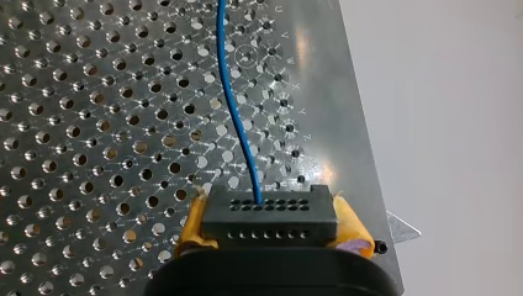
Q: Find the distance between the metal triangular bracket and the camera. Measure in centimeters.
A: About 31.2 cm
